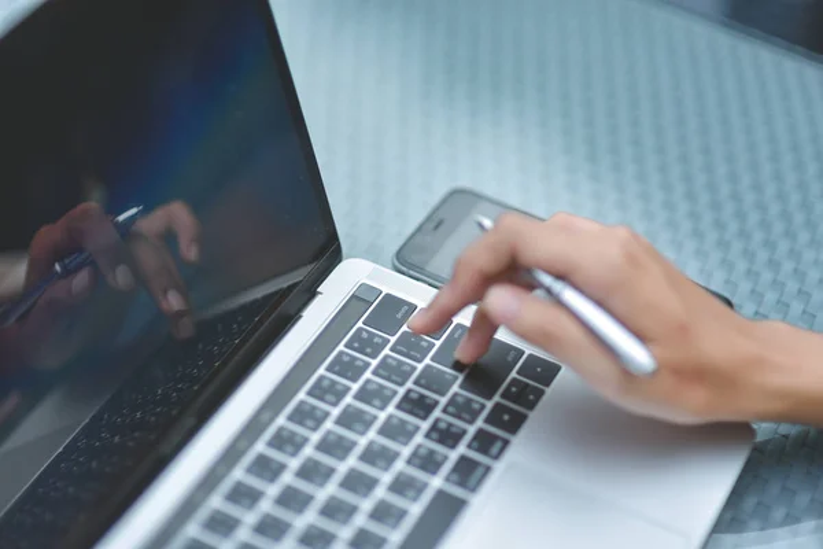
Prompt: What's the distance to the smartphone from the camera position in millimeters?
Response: About 531 mm.

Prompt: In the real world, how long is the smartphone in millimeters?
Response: About 130 mm.

